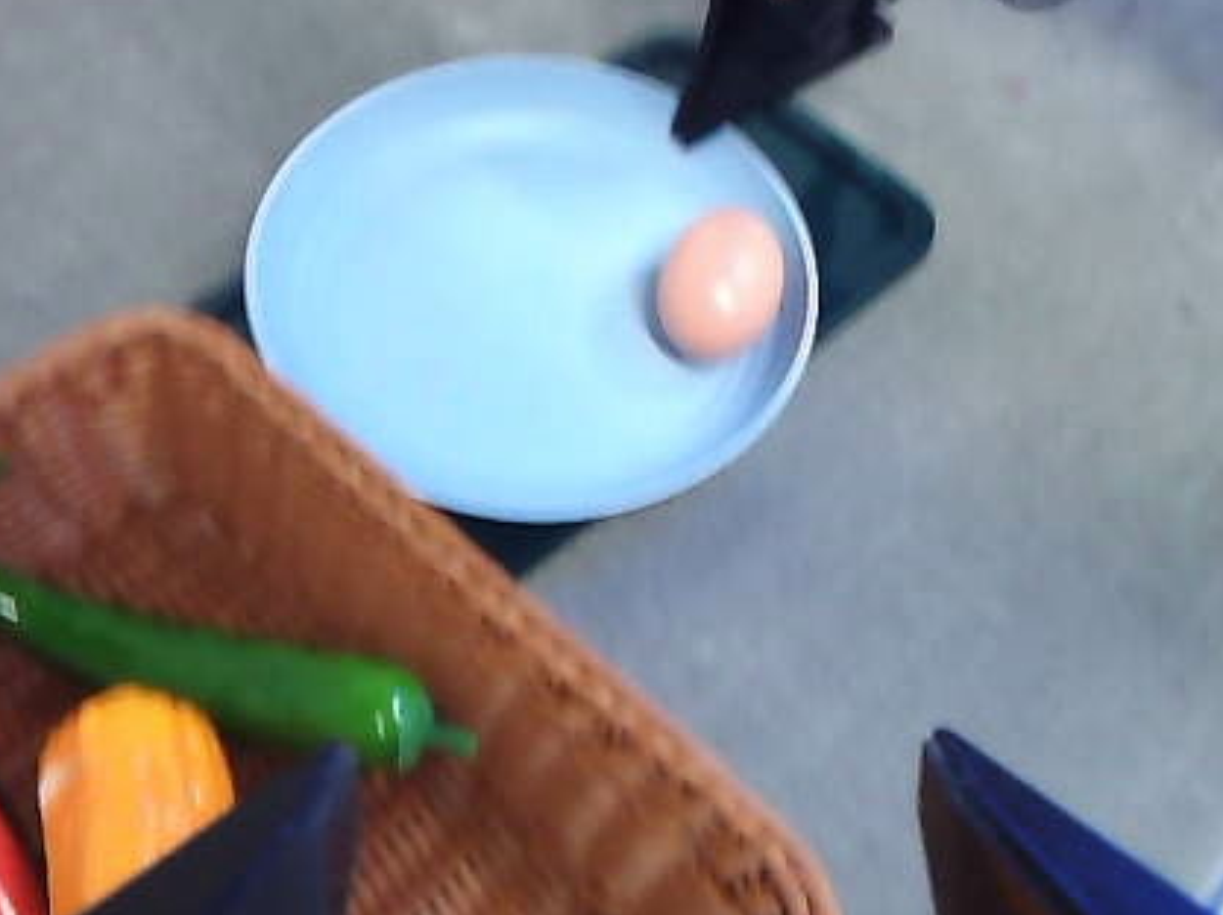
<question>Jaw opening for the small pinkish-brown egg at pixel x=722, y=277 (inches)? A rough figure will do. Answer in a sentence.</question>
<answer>The width across the small pinkish-brown egg at pixel x=722, y=277 works out to 2 in.</answer>
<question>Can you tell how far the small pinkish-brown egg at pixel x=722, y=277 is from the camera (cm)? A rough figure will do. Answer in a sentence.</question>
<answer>From the lens, the small pinkish-brown egg at pixel x=722, y=277 is about 48 cm away.</answer>
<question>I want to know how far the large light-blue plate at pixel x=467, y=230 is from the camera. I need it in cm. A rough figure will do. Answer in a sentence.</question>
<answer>The large light-blue plate at pixel x=467, y=230 sits 52 cm from the camera.</answer>
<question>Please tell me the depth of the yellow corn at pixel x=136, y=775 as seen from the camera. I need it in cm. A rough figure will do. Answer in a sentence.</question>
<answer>Seen from the camera, the yellow corn at pixel x=136, y=775 lies at a depth of 34 cm.</answer>
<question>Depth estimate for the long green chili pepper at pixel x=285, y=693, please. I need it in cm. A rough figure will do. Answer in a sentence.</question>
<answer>Seen from the camera, the long green chili pepper at pixel x=285, y=693 lies at a depth of 37 cm.</answer>
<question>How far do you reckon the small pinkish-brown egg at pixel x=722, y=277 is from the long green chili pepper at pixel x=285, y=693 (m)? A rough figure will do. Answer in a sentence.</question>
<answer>Measured point to point, the small pinkish-brown egg at pixel x=722, y=277 and the long green chili pepper at pixel x=285, y=693 are 0.21 m apart.</answer>
